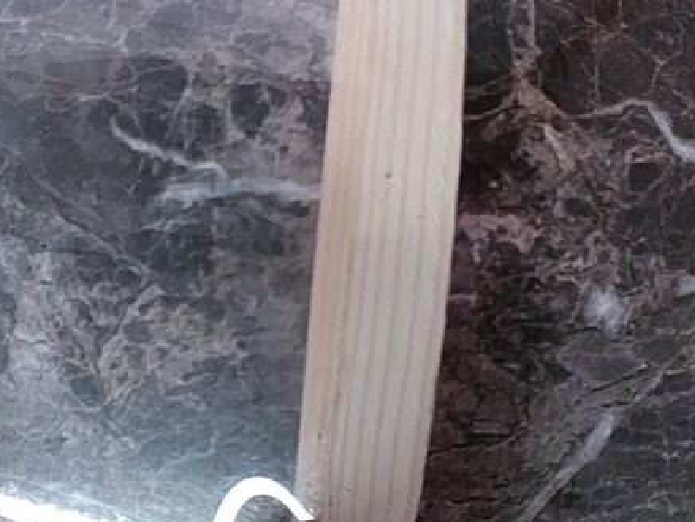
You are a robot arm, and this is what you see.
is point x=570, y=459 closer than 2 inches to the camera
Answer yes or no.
no
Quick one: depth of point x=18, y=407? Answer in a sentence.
Its depth is about 3.9 inches.
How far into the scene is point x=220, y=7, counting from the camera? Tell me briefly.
Somewhere near 3.8 inches.
